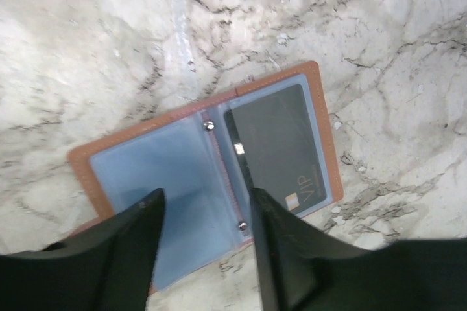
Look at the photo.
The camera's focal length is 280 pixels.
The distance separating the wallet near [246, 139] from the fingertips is 45 millimeters.
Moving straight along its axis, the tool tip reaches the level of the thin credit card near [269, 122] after 47 millimeters.
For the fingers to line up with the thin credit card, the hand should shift 38 millimeters to the right.
